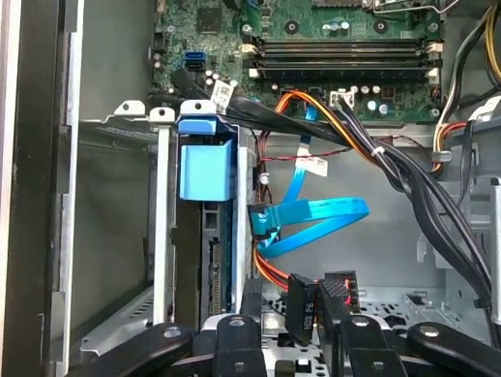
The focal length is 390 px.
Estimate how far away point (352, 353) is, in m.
0.10
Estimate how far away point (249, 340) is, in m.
0.10
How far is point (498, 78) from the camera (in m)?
0.29
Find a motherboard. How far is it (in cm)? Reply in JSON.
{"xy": [265, 14], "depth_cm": 32.9}
